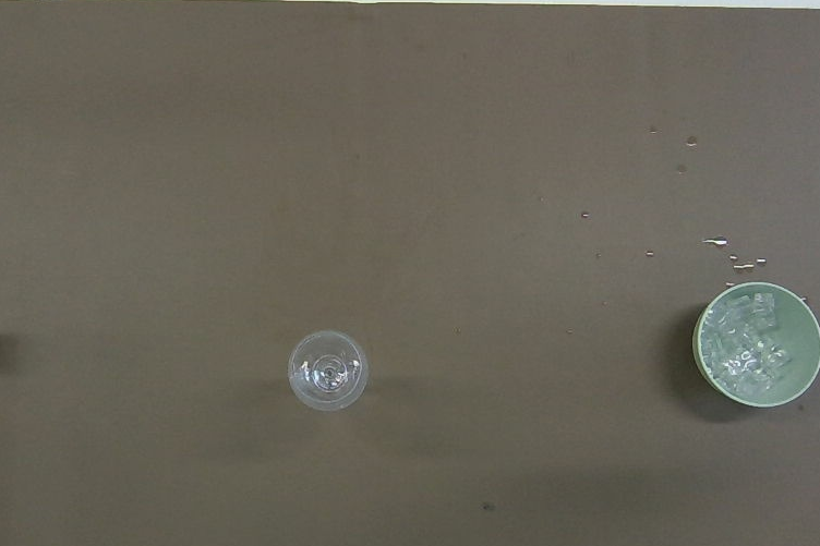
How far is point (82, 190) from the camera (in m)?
0.876
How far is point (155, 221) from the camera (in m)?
0.875
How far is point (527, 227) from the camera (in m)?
0.870
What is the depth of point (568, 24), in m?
0.894
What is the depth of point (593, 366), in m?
0.849
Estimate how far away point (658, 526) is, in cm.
83.5
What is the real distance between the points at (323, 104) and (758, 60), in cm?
52.0
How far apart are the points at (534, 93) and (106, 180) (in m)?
0.517
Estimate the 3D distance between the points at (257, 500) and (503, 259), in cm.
39.3
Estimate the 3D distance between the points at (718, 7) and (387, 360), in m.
0.585
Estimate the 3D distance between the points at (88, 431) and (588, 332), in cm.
57.8
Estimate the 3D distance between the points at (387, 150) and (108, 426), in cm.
45.1
